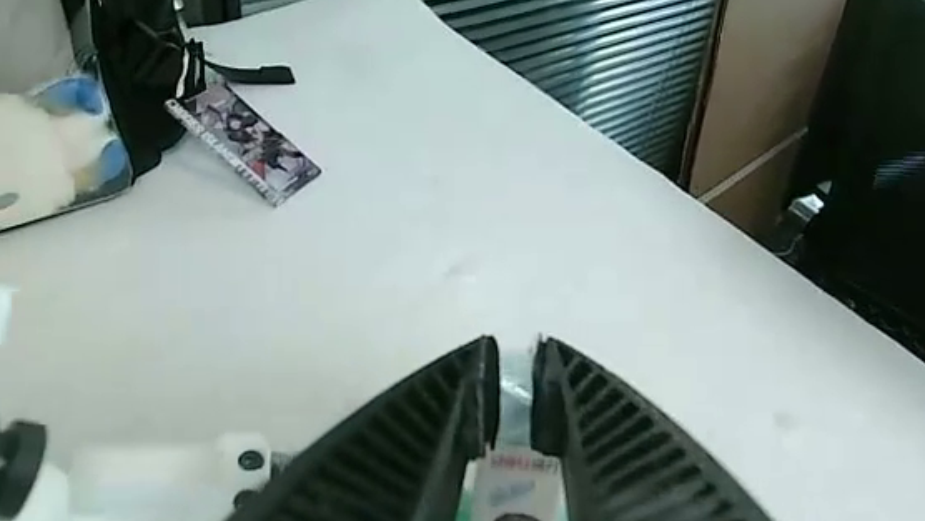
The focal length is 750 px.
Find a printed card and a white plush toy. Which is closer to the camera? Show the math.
Printed card: pixel (248, 142), depth ≈ 51.3 cm
White plush toy: pixel (40, 163), depth ≈ 42.9 cm
Compare the depths: 42.9 < 51.3
Closer: white plush toy
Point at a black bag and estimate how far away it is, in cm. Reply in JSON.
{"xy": [123, 22], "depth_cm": 45.3}
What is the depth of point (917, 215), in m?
0.660
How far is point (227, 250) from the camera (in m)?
0.467
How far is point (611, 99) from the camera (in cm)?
124.6
